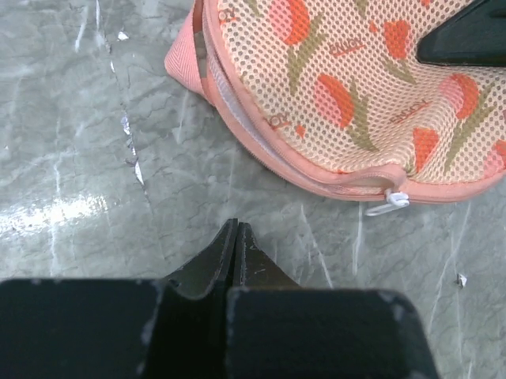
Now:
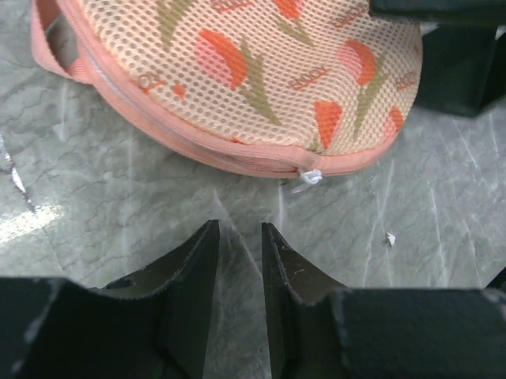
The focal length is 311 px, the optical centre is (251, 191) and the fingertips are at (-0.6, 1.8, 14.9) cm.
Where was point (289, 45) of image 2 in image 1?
[393, 85]
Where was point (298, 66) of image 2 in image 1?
[399, 104]
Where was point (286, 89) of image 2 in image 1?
[387, 125]
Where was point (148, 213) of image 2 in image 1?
[241, 219]
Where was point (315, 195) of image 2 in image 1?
[392, 225]
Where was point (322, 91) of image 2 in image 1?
[422, 120]
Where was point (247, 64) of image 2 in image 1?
[354, 105]
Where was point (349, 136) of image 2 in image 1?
[440, 167]
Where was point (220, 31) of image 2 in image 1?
[335, 74]
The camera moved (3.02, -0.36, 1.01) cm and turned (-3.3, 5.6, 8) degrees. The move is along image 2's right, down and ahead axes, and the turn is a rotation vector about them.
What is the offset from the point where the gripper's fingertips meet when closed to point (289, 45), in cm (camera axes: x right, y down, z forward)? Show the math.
Same point in image 1: (393, 85)
Lens distortion: small
Corrected for the turn = (393, 85) rotated by (3.3, -5.6, -8) degrees = (344, 52)
Parallax in x = 344 − 289 = 55 px
Pixels from centre = 344 − 251 = 93 px
Depth = (focal length × move right − pixels from centre × move ahead) / parallax = (311 × 3.02 − 93 × 1.01) / 55 = (939.22 − 93.93) / 55 = 845.29 / 55 = 15.4 cm
Right of the camera = (x − centre x) × depth / focal length = (289 − 251) × 15.4 / 311 = 1.9 cm
Down from the camera = (y − centre y) × depth / focal length = (45 − 191) × 15.4 / 311 = -7.2 cm
Offset = (right, down, depth) − fingertips = (1.9, -7.2, 15.4) − (-0.6, 1.8, 14.9) = (2.5, -9.0, 0.5) cm
Would the fingertips close on that exact spot? no
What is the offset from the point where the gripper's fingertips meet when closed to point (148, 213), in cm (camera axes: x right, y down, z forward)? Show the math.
Same point in image 1: (241, 219)
Lens distortion: small
Corrected for the turn = (241, 219) rotated by (3.3, -5.6, -8) degrees = (213, 204)
Parallax in x = 213 − 148 = 65 px
Pixels from centre = 213 − 251 = -38 px
Depth = (focal length × move right − pixels from centre × move ahead) / parallax = (311 × 3.02 − (-38) × 1.01) / 65 = (939.22 − (-38.38)) / 65 = 977.6 / 65 = 15.0 cm
Right of the camera = (x − centre x) × depth / focal length = (148 − 251) × 15.0 / 311 = -5.0 cm
Down from the camera = (y − centre y) × depth / focal length = (213 − 191) × 15.0 / 311 = 1.1 cm
Offset = (right, down, depth) − fingertips = (-5.0, 1.1, 15.0) − (-0.6, 1.8, 14.9) = (-4.4, -0.7, 0.1) cm
Would the fingertips close on that exact spot? maybe
